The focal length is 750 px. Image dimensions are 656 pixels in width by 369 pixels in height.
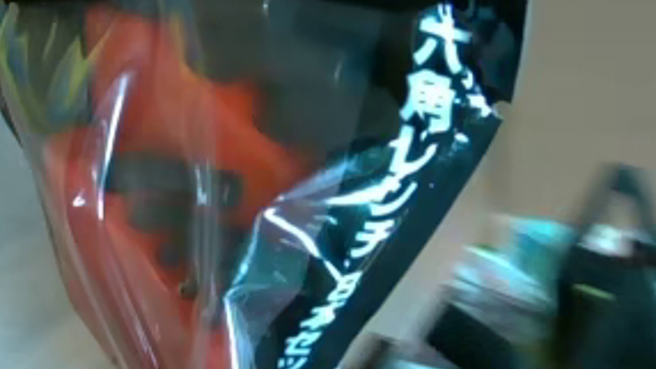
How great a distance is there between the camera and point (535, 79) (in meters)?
0.879

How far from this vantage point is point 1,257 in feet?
0.836

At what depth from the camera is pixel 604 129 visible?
87.0 centimetres

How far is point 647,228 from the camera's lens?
1.370ft

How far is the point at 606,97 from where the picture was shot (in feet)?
2.805

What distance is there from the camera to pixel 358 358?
0.602 m

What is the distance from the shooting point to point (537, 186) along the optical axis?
0.926 m

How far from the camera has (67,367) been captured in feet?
0.967
